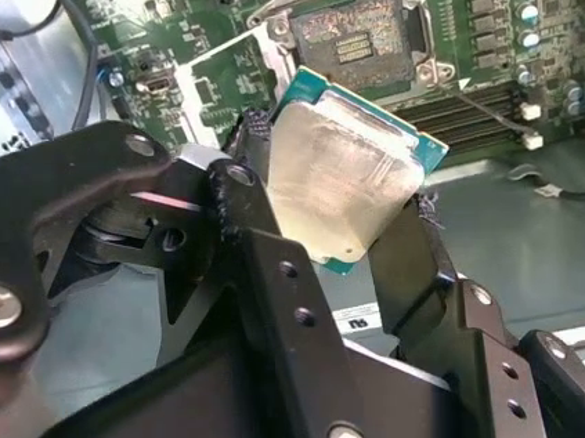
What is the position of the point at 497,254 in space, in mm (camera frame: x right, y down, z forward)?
(104, 18, 279)

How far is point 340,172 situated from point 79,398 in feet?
0.665

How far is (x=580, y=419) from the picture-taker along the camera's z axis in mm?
97

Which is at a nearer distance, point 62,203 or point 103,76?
point 62,203

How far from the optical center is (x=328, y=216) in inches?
6.00

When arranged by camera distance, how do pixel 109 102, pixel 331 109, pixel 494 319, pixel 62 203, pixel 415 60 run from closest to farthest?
1. pixel 62 203
2. pixel 494 319
3. pixel 331 109
4. pixel 415 60
5. pixel 109 102

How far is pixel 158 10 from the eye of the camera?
290 millimetres

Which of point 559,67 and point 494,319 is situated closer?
point 494,319

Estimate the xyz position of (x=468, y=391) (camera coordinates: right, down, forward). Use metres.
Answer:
(0.028, 0.028, 0.088)

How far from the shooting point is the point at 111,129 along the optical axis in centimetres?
10.4

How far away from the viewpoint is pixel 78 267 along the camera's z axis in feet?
0.318

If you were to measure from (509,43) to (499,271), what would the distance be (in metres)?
0.126

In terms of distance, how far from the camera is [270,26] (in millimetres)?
290

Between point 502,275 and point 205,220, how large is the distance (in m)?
0.200

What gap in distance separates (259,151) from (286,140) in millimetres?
12

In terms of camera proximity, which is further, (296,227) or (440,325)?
(296,227)

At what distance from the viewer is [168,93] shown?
319 millimetres

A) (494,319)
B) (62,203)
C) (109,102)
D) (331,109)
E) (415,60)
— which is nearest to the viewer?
(62,203)

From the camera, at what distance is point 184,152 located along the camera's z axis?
0.120 meters

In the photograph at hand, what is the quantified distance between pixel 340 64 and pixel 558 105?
13.0 centimetres

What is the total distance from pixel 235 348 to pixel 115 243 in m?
0.037

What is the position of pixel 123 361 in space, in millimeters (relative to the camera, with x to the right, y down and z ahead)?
(-89, 75, 289)

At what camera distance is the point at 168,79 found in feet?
1.021
